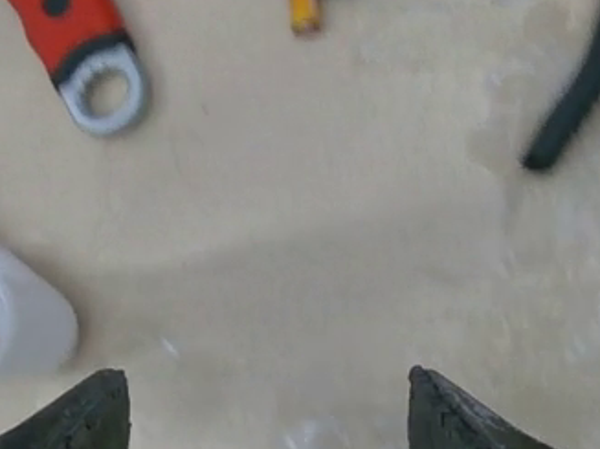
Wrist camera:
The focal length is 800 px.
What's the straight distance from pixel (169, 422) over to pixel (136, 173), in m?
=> Best guess: 0.090 m.
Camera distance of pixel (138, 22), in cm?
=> Looks like 30.1 cm.
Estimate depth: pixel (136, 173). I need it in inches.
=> I'd say 11.4 in.
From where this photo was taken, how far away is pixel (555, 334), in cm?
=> The depth is 24.2 cm.
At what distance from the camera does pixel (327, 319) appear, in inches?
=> 10.3 in or so.
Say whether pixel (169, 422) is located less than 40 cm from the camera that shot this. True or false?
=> true
